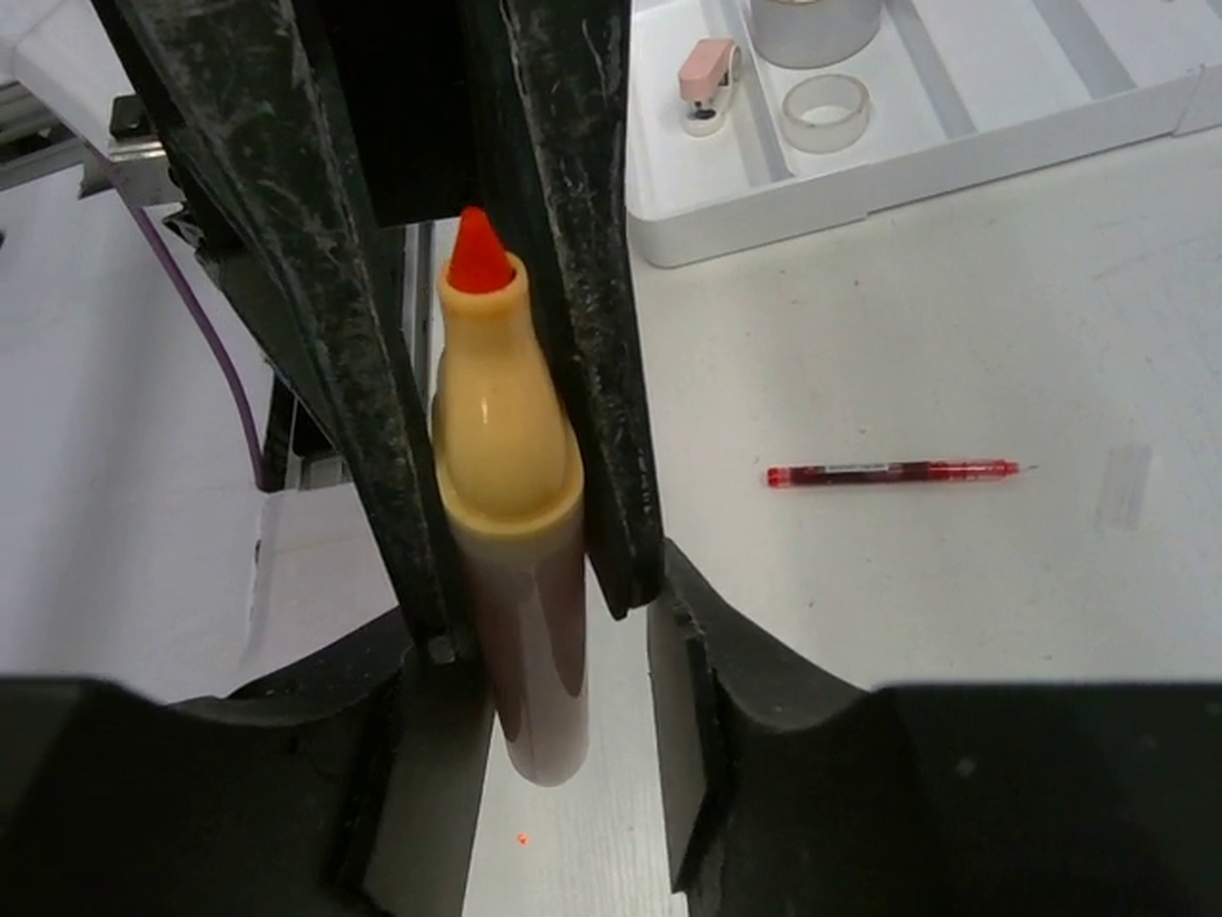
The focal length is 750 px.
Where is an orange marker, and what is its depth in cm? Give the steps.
Pixel: (510, 476)
Edges: (448, 513), (583, 479)
Apparent size = √((583 - 448)² + (513 - 479)²) = 139 px
Real size ≈ 1.4 cm
Distance = focal length · real size / apparent size = 750 · 1.4 / 139 = 7.6 cm
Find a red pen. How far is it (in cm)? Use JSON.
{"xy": [986, 469], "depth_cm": 35.2}
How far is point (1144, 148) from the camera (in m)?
0.410
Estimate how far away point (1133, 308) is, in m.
0.372
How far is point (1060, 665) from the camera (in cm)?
31.2
